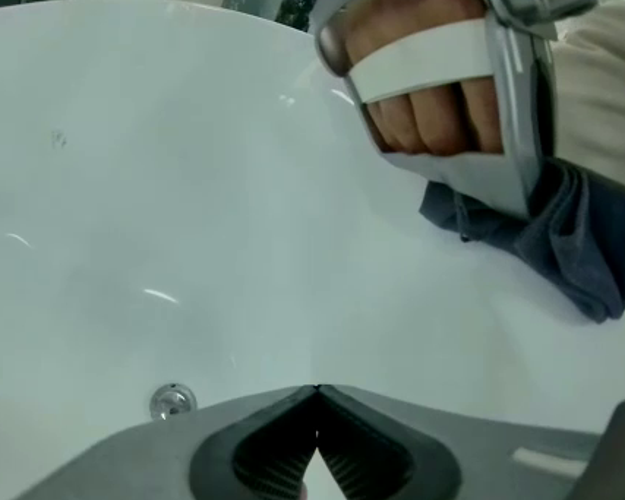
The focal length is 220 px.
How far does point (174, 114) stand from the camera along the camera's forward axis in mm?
271

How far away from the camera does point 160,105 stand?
26.3cm

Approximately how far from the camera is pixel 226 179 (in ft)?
0.97

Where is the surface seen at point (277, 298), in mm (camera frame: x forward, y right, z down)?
(293, -48, 66)

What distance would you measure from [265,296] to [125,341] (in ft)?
0.75

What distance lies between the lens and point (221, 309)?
29.7 centimetres

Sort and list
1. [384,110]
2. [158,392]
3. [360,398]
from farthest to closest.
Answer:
1. [158,392]
2. [384,110]
3. [360,398]

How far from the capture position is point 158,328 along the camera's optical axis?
0.908 feet

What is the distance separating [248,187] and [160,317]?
0.751ft

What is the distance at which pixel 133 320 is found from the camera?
0.879 ft

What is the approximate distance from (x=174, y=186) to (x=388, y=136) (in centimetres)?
29.2

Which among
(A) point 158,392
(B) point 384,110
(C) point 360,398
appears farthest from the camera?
(A) point 158,392

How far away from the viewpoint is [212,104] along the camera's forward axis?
27.6 cm

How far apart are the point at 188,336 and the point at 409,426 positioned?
322 millimetres

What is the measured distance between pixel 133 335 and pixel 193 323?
9.8 centimetres

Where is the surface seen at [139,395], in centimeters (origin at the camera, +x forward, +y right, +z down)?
(23.0, -25.5, 20.1)

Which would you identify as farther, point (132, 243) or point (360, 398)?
point (132, 243)

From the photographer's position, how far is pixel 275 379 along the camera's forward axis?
0.27 m

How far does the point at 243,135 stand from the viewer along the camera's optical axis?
0.941 feet

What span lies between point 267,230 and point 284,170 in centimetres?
8.3

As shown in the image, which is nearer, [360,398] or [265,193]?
[360,398]

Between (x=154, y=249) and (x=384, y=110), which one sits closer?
(x=384, y=110)

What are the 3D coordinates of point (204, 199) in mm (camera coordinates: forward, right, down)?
(295, -151, -73)
